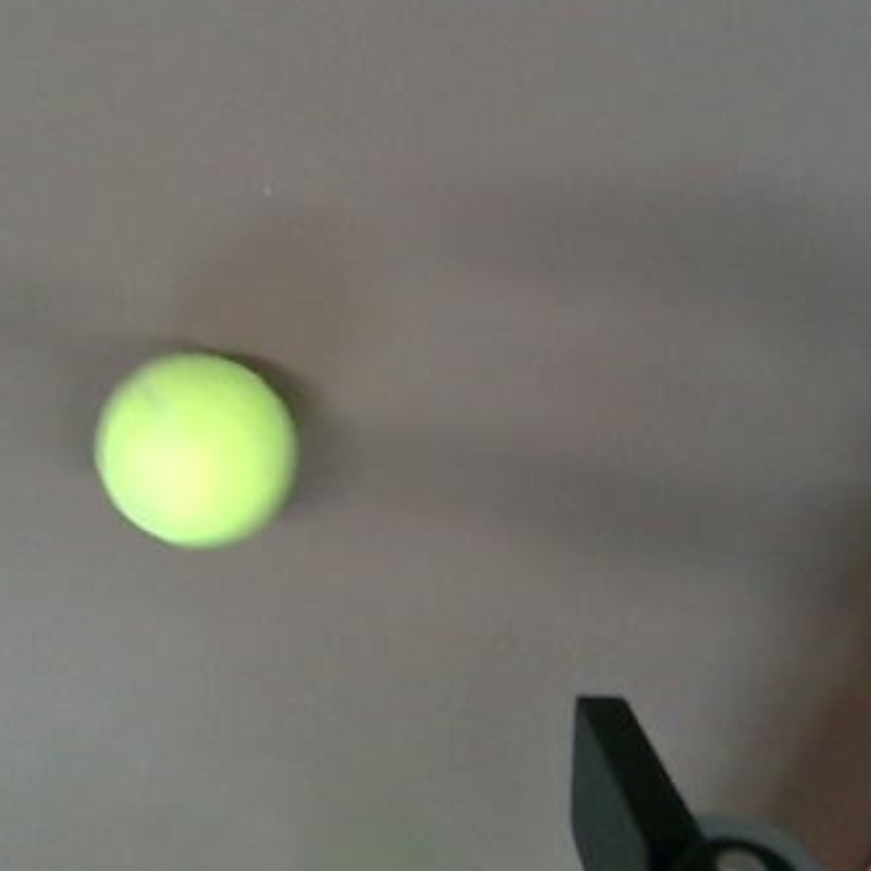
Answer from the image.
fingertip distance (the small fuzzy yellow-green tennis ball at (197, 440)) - 16.9cm.
